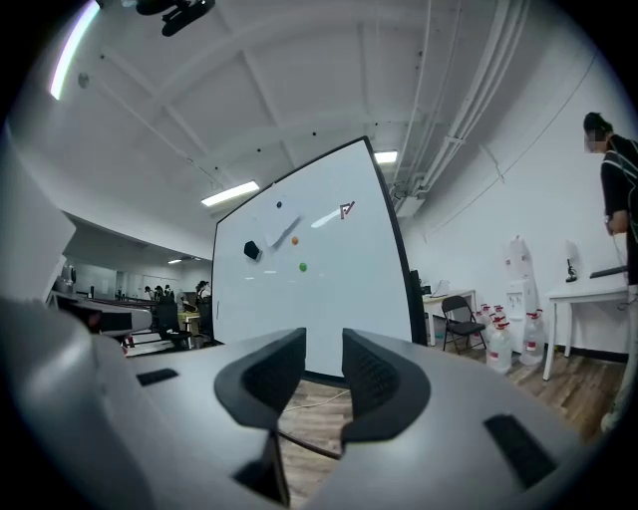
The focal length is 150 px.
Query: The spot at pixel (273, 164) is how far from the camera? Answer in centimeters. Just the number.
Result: 299.5
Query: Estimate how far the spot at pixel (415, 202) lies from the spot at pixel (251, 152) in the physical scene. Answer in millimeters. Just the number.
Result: 3852
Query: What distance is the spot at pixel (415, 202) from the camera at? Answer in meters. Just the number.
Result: 3.243
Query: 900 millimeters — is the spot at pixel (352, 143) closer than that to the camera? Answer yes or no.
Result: yes
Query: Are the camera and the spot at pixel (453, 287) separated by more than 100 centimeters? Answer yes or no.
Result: yes
